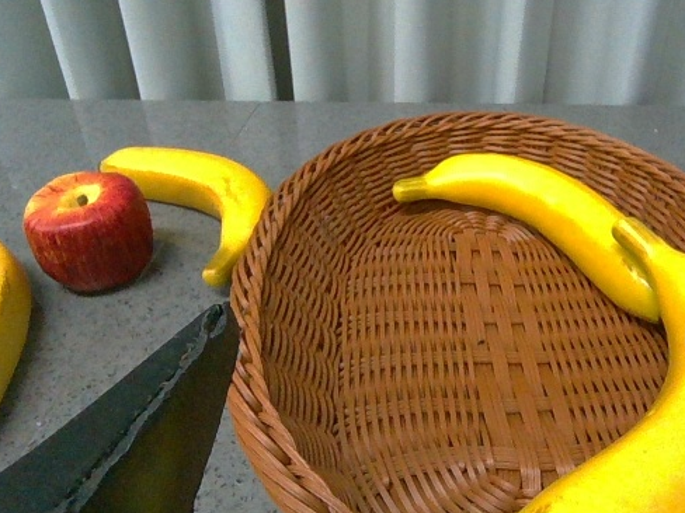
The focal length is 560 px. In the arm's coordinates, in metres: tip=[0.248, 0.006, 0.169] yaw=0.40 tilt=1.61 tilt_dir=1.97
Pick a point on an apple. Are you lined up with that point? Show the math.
Apple: pixel (89, 231)
Going straight down, the gripper lands: below the image
Gap right in the image ≈ -0.190 m
Gap up in the image ≈ 0.191 m
Image right, in the arm's axes = (cos(yaw), sin(yaw)) = (cos(0.40), sin(0.40)) = (0.921, 0.389)
Image up, in the arm's axes = (-sin(yaw), cos(yaw)) = (-0.389, 0.921)
Move = gap right × image right + gap up × image up = -0.190 × (0.921, 0.389) + 0.191 × (-0.389, 0.921) = (-0.249, 0.102) m
Target = tip + move = (0.248, 0.006) + (-0.249, 0.102) = (-0.001, 0.108) m
Length of the move = √((-0.249)² + 0.102²) = 0.269 m
Lined up (within 0.02 m)? 0.269 ≥ 0.02, so no
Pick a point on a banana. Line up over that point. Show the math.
Banana: pixel (197, 189)
Going straight down, the gripper lands: below the image
Gap right in the image ≈ -0.156 m
Gap up in the image ≈ 0.275 m
Image right, in the arm's axes = (cos(yaw), sin(yaw)) = (cos(0.40), sin(0.40)) = (0.921, 0.389)
Image up, in the arm's axes = (-sin(yaw), cos(yaw)) = (-0.389, 0.921)
Move = gap right × image right + gap up × image up = -0.156 × (0.921, 0.389) + 0.275 × (-0.389, 0.921) = (-0.251, 0.193) m
Target = tip + move = (0.248, 0.006) + (-0.251, 0.193) = (-0.003, 0.199) m
Length of the move = √((-0.251)² + 0.193²) = 0.317 m
Lined up to begin with (within 0.02 m)? 0.317 ≥ 0.02, so no
